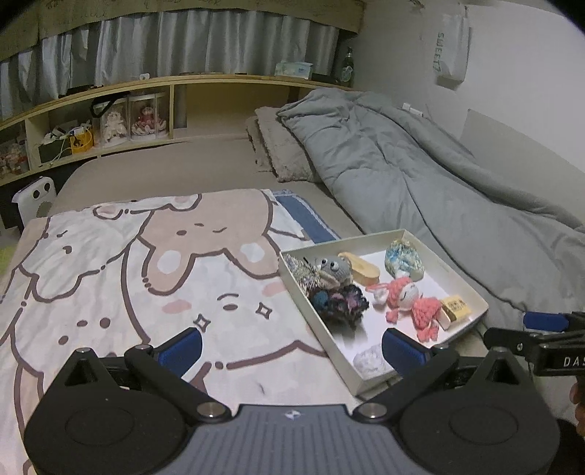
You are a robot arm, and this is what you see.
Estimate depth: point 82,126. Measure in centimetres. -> about 81.8 cm
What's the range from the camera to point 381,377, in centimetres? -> about 31.5 cm
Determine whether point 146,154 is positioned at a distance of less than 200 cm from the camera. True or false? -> true
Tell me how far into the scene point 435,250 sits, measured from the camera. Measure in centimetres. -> about 53.8 cm
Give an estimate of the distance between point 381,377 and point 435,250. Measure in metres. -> about 0.349 m
